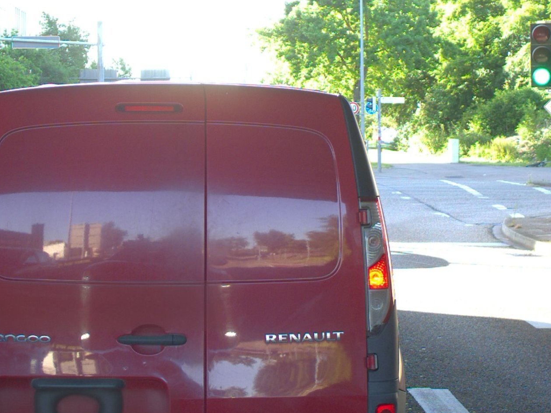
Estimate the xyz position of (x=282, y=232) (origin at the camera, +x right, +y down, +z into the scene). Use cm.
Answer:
(2, 9, 514)

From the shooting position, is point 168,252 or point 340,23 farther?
point 340,23

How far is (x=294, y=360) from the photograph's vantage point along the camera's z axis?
16.8 feet

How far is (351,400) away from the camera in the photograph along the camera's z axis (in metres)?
5.17

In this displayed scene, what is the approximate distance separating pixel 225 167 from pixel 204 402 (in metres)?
0.80

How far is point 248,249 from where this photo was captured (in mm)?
5122

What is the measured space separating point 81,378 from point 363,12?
66.7m

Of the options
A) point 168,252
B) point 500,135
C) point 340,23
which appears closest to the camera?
point 168,252

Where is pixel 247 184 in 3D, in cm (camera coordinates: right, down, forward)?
(-10, -8, 515)

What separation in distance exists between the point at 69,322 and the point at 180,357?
0.40 metres

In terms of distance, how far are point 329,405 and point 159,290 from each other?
0.71 meters

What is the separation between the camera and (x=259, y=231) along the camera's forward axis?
5133mm

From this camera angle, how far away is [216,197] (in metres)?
5.11

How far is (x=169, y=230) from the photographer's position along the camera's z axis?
508cm

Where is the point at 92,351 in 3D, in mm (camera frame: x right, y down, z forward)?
(-621, 489, 5081)

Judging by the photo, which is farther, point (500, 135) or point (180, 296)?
point (500, 135)

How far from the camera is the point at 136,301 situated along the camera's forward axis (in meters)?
5.12

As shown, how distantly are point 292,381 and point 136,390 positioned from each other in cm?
54

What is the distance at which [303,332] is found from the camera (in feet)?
16.9

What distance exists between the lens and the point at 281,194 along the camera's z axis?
5.14 metres

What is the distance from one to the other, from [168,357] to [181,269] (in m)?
0.30

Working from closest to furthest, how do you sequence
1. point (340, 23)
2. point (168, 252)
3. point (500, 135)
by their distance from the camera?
1. point (168, 252)
2. point (340, 23)
3. point (500, 135)
